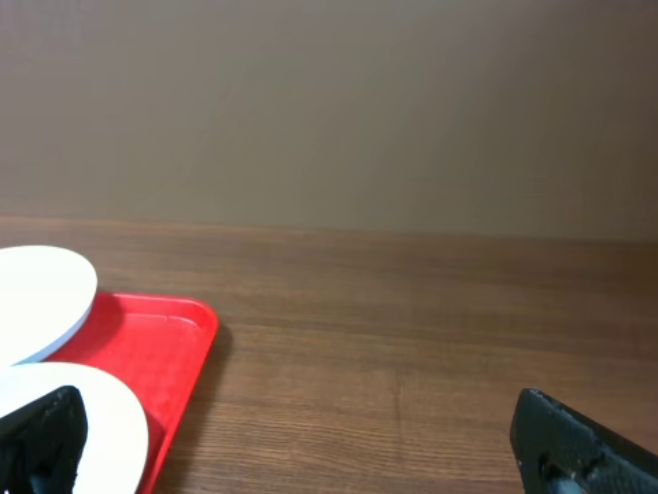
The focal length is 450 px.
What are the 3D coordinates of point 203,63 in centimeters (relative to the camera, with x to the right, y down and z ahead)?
(-15.4, -22.4, 53.2)

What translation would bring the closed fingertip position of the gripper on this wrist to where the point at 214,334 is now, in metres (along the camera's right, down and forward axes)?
(-0.093, 0.041, 0.285)

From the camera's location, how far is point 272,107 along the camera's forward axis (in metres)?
0.555

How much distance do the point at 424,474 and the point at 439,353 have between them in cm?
12.4

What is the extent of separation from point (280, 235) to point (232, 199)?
0.086 metres

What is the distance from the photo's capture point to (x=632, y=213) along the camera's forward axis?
61.5cm

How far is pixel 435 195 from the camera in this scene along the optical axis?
60.5 centimetres

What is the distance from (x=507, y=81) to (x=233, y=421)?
486 millimetres

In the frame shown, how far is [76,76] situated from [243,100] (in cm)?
21.5

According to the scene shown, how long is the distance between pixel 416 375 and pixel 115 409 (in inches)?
8.97

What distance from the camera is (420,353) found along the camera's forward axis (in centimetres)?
39.3

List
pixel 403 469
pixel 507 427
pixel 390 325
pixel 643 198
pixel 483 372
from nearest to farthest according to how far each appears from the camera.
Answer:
pixel 403 469 < pixel 507 427 < pixel 483 372 < pixel 390 325 < pixel 643 198

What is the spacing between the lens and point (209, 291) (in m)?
0.460

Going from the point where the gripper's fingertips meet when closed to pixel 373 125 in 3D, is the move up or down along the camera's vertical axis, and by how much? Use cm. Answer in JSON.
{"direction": "up", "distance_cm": 18.8}

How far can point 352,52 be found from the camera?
528 millimetres

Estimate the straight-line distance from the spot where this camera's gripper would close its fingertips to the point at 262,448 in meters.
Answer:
0.226

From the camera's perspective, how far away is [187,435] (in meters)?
0.297

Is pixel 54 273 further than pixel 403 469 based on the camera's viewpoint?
Yes

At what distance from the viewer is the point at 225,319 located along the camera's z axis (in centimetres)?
41.9

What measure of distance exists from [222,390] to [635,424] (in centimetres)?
30.3

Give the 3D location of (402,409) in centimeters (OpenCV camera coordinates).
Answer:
(5.3, 12.0, 33.3)

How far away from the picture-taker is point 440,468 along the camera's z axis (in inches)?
11.39

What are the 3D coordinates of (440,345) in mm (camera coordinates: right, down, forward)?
(99, 87, 405)

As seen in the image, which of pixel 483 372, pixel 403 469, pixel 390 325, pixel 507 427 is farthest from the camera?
pixel 390 325

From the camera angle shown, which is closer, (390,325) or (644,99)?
(390,325)

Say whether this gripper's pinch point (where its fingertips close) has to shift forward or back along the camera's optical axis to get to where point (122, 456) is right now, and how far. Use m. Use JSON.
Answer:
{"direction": "forward", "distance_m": 0.170}

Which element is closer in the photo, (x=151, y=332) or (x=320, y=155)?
(x=151, y=332)
